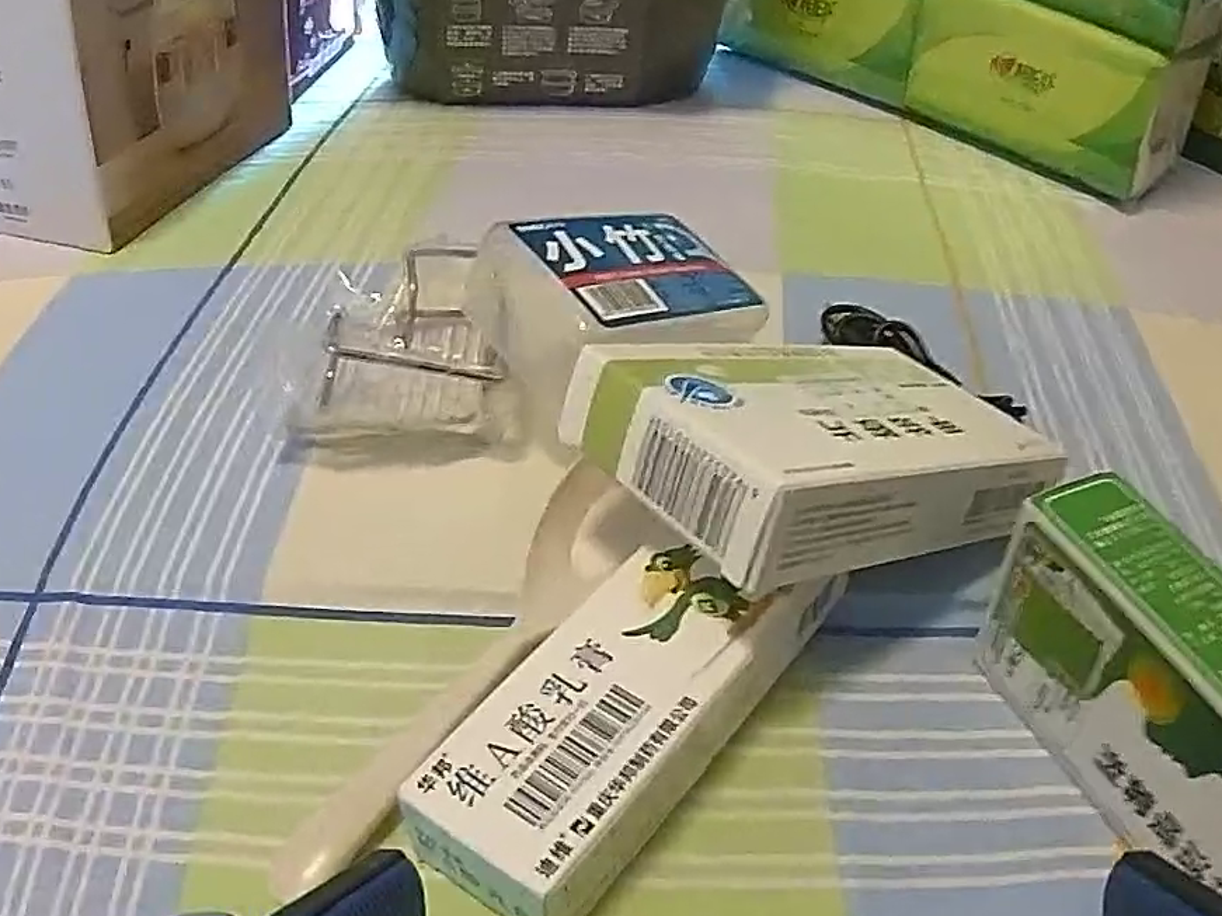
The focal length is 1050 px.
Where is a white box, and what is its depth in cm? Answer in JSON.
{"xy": [573, 762], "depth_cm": 20.5}
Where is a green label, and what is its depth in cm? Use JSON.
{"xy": [1211, 629], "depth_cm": 21.2}
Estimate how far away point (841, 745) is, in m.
0.248
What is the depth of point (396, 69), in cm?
46.2
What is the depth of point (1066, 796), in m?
0.246
